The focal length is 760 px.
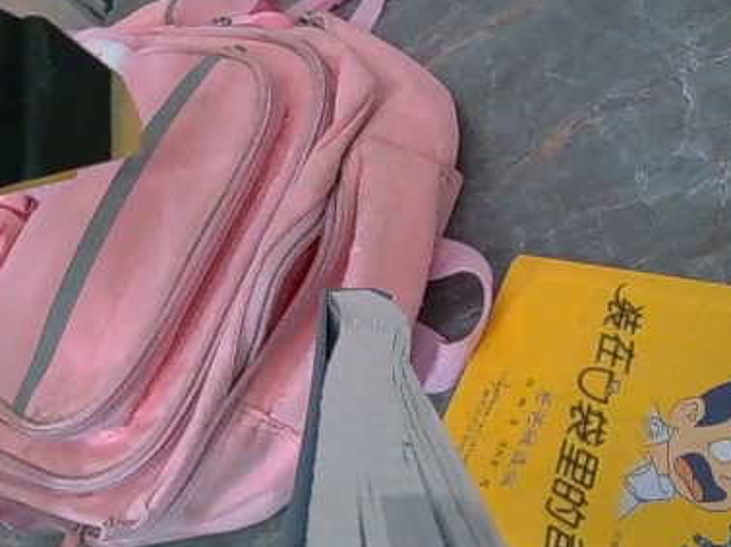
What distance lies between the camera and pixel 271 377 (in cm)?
33.0

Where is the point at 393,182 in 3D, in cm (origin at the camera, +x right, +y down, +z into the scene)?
(1.2, -3.9, 33.3)

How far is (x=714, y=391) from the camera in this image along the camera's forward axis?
0.823 feet

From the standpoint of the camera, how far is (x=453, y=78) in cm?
42.9

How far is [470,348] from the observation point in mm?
318

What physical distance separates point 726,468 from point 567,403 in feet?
0.20

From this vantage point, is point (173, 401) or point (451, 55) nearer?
point (173, 401)

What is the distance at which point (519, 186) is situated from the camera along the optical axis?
0.36m

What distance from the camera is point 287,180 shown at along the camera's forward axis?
34.5 centimetres

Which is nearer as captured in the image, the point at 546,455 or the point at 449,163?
the point at 546,455

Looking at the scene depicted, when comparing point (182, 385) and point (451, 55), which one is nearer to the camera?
point (182, 385)

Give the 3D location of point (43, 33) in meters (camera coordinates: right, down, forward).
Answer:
(-0.118, -0.088, 0.282)

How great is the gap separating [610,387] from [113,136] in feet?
0.70

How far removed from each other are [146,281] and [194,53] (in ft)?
0.46

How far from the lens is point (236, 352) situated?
322 mm

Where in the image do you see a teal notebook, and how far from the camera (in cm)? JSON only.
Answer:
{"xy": [385, 530], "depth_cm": 5.5}

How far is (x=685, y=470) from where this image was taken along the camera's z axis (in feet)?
0.80

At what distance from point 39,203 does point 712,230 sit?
347 millimetres
